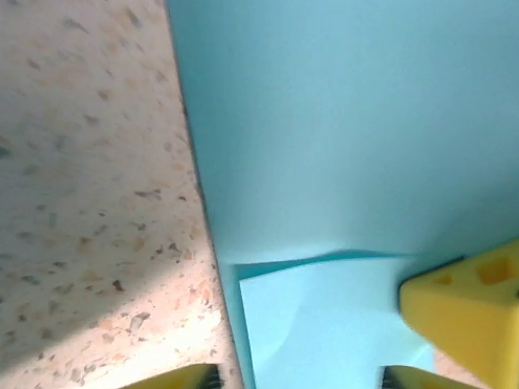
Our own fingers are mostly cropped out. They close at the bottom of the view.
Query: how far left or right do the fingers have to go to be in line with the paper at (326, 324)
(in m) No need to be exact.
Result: 0.01 to the right
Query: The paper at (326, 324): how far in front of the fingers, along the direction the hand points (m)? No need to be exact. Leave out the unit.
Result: 0.04
